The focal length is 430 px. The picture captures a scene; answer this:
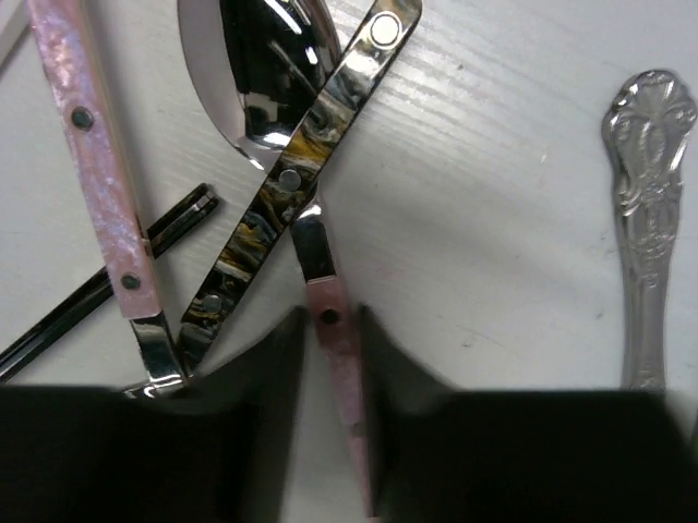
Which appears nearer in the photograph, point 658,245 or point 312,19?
point 312,19

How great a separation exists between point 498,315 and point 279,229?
0.268 feet

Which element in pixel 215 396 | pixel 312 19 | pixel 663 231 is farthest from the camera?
pixel 663 231

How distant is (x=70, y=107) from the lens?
0.365 ft

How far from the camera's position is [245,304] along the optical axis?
0.15 m

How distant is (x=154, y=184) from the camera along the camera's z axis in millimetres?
137

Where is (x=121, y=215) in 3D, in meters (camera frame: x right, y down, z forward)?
(-0.065, -0.015, 0.121)

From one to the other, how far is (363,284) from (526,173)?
64mm

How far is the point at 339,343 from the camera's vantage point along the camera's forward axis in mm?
142

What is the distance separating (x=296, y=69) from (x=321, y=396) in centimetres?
11.1

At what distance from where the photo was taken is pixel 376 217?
0.459 ft

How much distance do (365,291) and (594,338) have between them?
0.08 m

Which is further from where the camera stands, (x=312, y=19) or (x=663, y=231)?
(x=663, y=231)

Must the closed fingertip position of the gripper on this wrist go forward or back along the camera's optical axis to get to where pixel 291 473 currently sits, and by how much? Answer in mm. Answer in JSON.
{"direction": "forward", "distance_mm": 20}

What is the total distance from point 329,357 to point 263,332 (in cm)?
2.7

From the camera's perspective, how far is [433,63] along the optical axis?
127mm

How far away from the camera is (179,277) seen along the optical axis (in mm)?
146

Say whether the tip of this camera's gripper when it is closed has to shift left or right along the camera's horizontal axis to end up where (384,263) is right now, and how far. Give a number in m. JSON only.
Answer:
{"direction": "right", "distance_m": 0.018}

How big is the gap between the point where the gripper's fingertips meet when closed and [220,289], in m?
0.04

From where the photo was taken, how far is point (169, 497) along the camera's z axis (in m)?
0.04

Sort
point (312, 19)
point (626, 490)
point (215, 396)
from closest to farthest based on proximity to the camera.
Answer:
point (626, 490), point (215, 396), point (312, 19)

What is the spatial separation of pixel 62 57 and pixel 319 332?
104 millimetres

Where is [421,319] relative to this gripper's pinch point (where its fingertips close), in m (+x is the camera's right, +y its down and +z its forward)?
(0.032, 0.002, 0.001)

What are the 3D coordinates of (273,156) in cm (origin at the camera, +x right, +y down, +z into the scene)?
(-2.3, -3.4, 13.1)

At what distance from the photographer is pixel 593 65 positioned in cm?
12.7

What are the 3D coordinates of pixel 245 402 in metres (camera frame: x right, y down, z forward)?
(-0.016, 0.021, 0.067)
